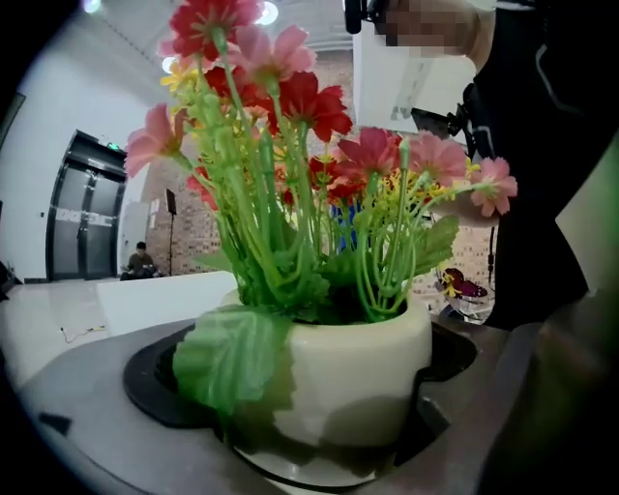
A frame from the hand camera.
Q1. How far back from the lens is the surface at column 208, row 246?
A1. 1.9 m from the camera.

